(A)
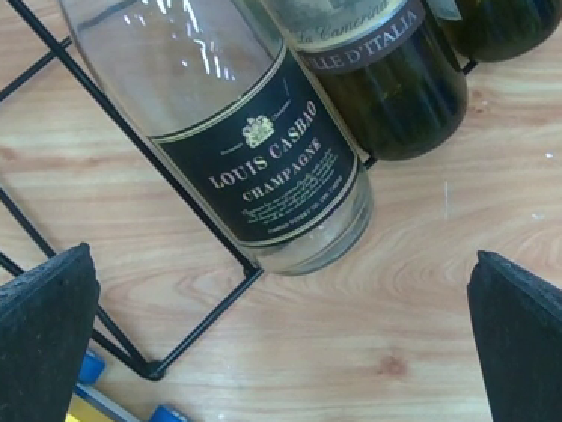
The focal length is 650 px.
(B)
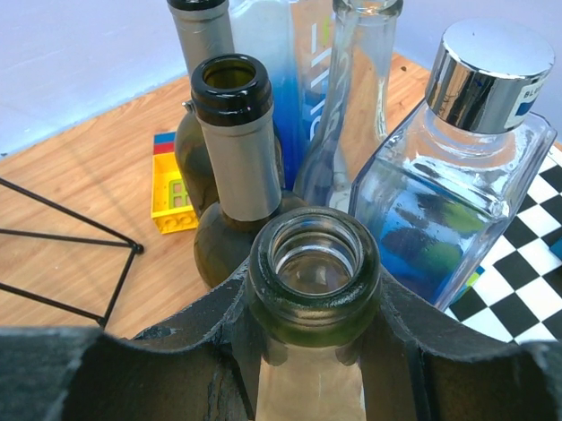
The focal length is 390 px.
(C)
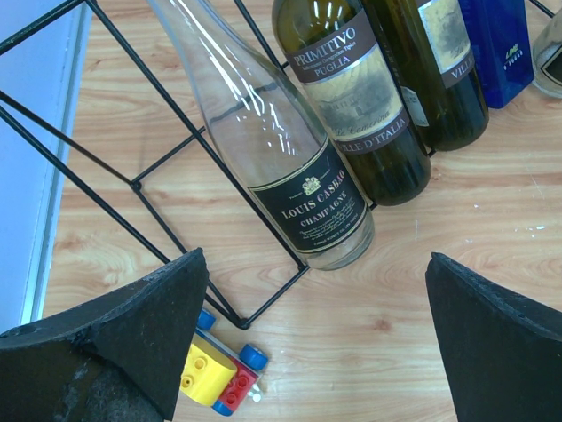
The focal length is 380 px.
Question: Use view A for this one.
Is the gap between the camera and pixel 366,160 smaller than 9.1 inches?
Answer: No

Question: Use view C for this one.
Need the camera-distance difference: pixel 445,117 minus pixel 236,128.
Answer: 3 inches

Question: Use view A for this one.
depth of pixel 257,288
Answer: 15 inches

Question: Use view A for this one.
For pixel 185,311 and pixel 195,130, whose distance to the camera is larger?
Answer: Pixel 185,311

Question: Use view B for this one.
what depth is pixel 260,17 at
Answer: 9 inches

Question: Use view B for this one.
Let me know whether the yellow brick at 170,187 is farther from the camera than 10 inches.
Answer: Yes

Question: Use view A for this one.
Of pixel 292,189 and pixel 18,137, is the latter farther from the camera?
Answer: Yes

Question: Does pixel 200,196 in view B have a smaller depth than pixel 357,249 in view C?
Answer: Yes

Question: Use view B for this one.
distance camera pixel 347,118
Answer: 8 inches

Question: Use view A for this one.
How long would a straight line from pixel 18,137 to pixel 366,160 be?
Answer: 9 inches

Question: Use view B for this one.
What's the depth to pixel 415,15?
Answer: 26 inches

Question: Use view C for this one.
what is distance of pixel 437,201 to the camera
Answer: 16 inches

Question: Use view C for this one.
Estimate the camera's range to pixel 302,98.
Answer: 12 inches

